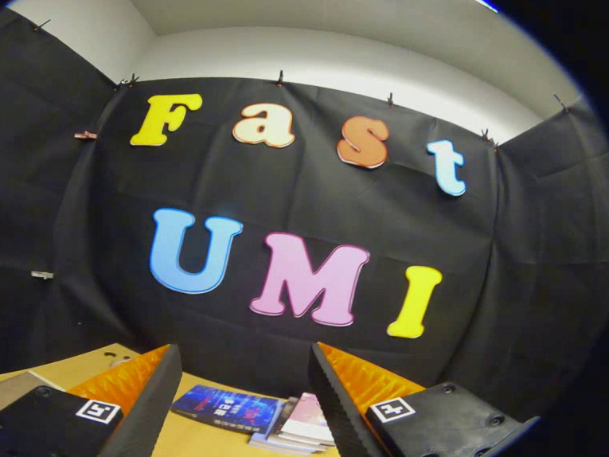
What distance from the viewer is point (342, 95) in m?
0.991

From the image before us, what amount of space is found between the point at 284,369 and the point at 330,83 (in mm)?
1412

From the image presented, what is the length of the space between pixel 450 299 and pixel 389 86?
44.66 inches

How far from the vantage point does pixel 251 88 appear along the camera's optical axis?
3.283 feet

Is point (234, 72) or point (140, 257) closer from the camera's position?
point (140, 257)

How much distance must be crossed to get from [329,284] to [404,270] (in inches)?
10.75

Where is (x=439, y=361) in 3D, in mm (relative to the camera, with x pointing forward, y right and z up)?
(792, 565, -566)

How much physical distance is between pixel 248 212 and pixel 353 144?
1.618ft

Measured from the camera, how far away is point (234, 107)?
976mm

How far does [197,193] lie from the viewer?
2.942ft

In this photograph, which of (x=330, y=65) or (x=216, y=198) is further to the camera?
(x=330, y=65)

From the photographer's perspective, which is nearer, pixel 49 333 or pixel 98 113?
pixel 49 333

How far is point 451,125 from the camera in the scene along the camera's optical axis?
3.191ft

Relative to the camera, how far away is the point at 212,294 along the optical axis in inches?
32.52

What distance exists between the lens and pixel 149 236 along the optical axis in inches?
34.15

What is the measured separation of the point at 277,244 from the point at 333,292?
0.863ft

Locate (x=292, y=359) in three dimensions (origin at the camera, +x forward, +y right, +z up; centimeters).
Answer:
(78.8, -2.1, -50.9)

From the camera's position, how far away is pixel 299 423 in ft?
1.472

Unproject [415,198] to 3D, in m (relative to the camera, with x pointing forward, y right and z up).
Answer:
(0.900, 0.415, 0.127)

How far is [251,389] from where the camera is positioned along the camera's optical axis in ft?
2.496

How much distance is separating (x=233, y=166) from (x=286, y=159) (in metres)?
0.196
